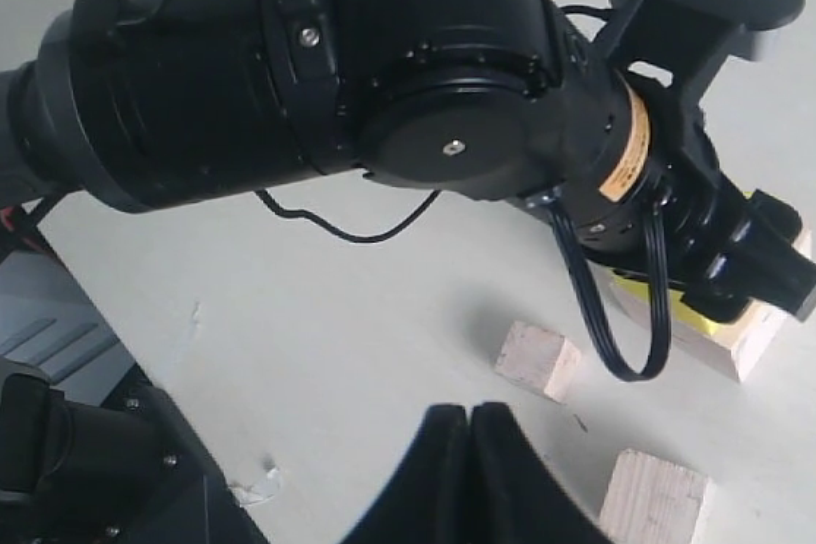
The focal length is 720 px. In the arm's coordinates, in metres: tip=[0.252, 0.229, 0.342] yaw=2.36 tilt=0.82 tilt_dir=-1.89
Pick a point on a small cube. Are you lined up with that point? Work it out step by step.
Small cube: at (655, 511)
Going straight down, the gripper lands at: (707, 509)
Gap right in the image ≈ -0.026 m
Gap up in the image ≈ -0.002 m
Image right, in the arm's axes = (cos(yaw), sin(yaw)) = (cos(2.36), sin(2.36)) = (-0.710, 0.704)
Image up, in the arm's axes = (-sin(yaw), cos(yaw)) = (-0.704, -0.710)
Move = gap right × image right + gap up × image up = -0.026 × (-0.710, 0.704) + (-0.002) × (-0.704, -0.710) = (0.020, -0.017) m
Target = tip + move = (0.252, 0.229) + (0.020, -0.017) = (0.272, 0.212) m
Length of the move = √(0.020² + (-0.017)²) = 0.026 m
Lined up (within 0.02 m)? 0.026 ≥ 0.02, so no
